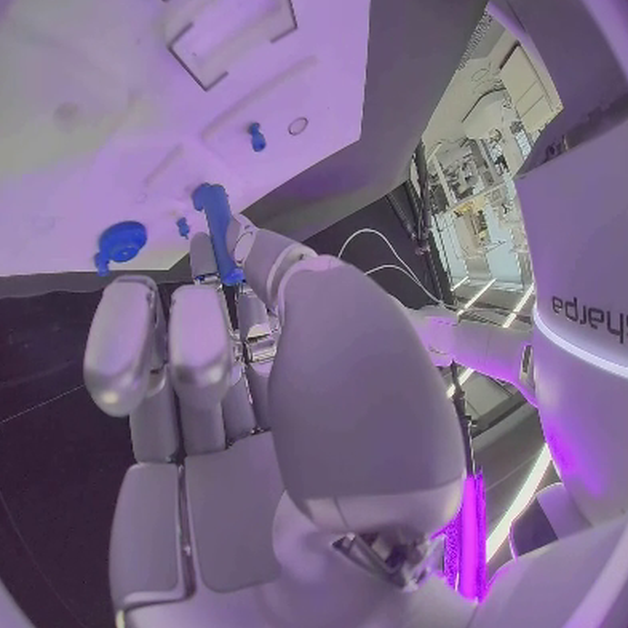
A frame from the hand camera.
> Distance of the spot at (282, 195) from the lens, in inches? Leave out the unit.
13.6
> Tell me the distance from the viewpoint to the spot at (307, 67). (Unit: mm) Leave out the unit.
130
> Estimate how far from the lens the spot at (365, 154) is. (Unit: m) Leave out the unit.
0.334
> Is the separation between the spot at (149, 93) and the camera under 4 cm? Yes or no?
no
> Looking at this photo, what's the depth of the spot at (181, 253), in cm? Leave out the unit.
33.3
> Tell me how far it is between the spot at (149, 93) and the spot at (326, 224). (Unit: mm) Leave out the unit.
629
